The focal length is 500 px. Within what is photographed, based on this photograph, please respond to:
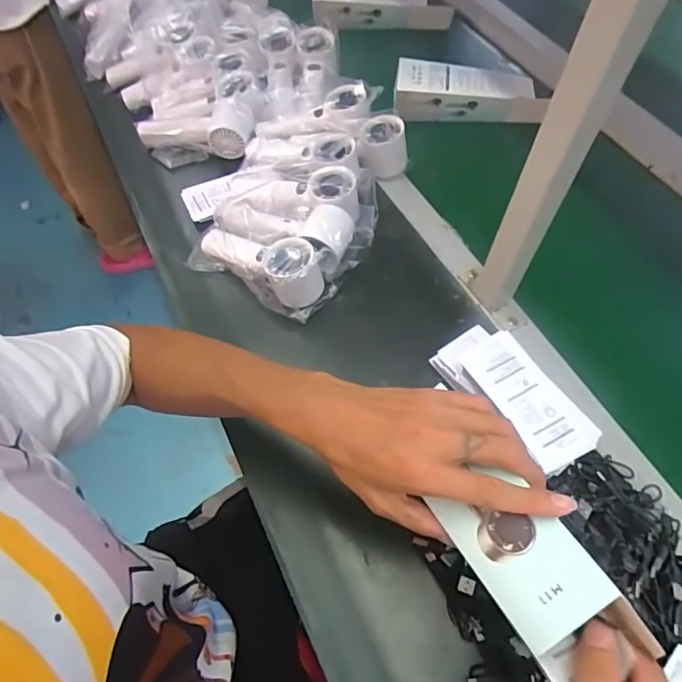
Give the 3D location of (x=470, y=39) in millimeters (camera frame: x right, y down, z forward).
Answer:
(230, -537, 884)

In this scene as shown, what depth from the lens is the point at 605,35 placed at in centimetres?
30.8

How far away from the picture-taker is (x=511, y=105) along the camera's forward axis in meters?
0.709

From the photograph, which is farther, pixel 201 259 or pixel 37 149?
pixel 37 149

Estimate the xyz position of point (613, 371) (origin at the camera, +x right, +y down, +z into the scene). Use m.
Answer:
(0.342, 0.038, 0.623)

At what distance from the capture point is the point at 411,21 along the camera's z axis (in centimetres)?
87.5

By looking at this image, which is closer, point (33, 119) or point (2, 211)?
point (33, 119)

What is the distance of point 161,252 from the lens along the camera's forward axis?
624 millimetres

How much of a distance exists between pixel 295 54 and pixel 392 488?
69.1 centimetres

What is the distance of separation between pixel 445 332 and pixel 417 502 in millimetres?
274

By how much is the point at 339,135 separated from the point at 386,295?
21.6 cm

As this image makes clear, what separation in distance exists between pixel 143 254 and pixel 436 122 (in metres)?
1.057

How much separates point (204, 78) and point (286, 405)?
58.6cm

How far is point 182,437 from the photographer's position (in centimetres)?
129.0

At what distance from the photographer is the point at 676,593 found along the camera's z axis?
15.42 inches

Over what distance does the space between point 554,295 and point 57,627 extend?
0.554m

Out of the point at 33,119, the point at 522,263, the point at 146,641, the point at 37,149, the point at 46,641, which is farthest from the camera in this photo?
the point at 37,149

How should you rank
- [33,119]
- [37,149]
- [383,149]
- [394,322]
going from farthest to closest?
1. [37,149]
2. [33,119]
3. [383,149]
4. [394,322]

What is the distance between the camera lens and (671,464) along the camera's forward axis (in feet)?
2.099

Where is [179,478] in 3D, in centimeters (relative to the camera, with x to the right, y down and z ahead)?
(-41.3, 35.1, 126.7)

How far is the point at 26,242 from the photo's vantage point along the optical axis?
1.705 m

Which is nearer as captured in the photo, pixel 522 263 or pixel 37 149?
pixel 522 263

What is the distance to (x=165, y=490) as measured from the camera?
4.139 feet
